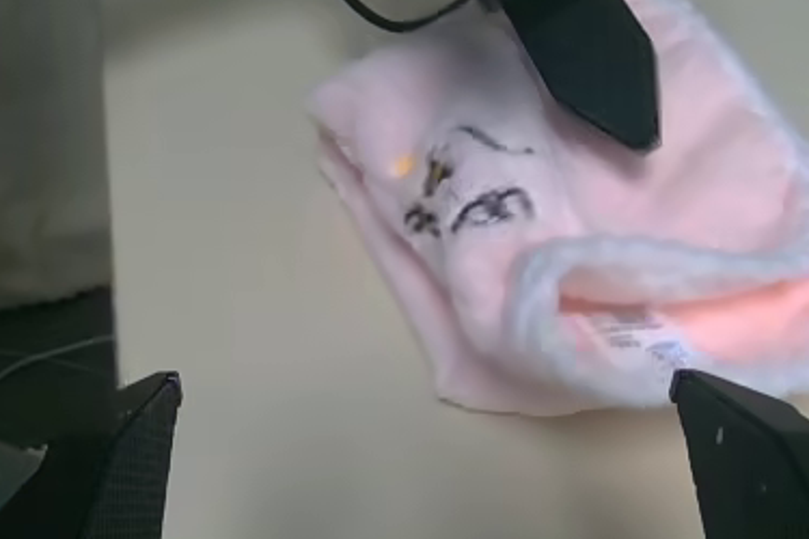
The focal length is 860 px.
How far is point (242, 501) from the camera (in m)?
0.234
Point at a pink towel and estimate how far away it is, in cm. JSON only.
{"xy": [564, 266], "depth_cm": 20.8}
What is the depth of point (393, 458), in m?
0.237
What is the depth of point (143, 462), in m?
0.112
